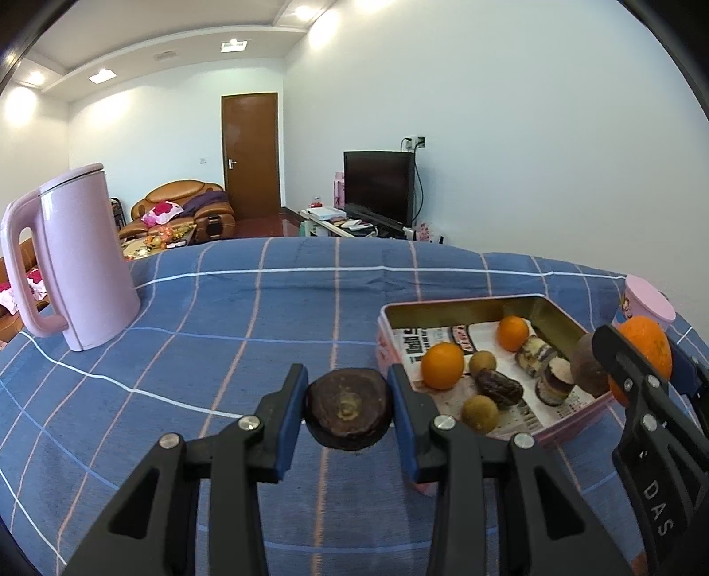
Figure out whether the soft brown fruit at <348, 409> or the spot at <421, 369> is nearer the camera. the soft brown fruit at <348, 409>
Which is further into the scene, the spot at <151, 219> or the spot at <459, 271>? the spot at <151, 219>
whether the spot at <332, 156> is farther from the viewer than the spot at <177, 336>
(yes/no) yes
What's the z-distance of the spot at <553, 329> from the camera, in m? Round it. 0.24 metres
